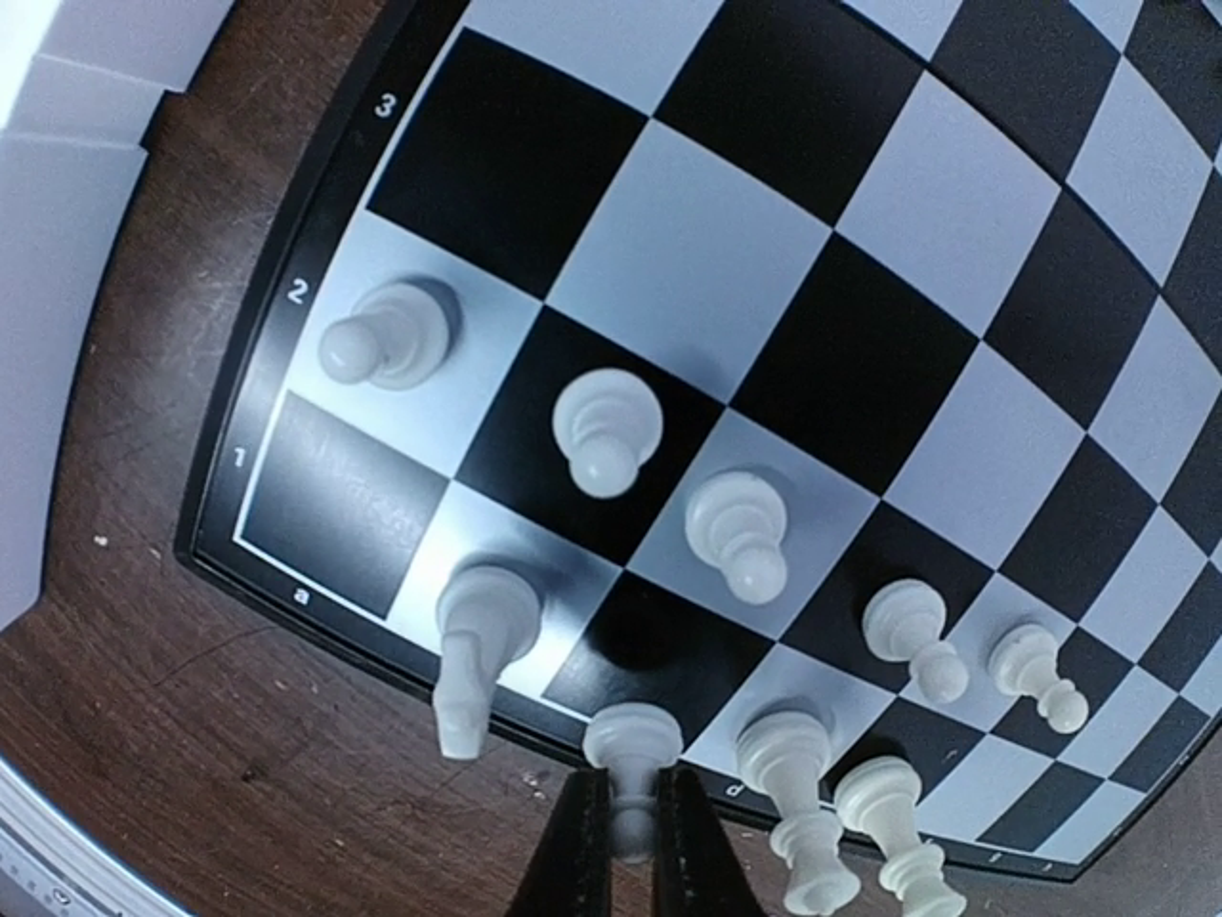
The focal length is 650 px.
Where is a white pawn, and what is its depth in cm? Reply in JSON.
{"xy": [1024, 658], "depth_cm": 10.7}
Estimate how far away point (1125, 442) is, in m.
0.10
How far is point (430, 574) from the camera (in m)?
0.11
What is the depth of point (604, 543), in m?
0.10
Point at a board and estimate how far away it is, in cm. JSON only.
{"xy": [898, 249], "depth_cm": 9.0}
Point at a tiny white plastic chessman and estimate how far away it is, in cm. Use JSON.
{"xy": [608, 415], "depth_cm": 9.0}
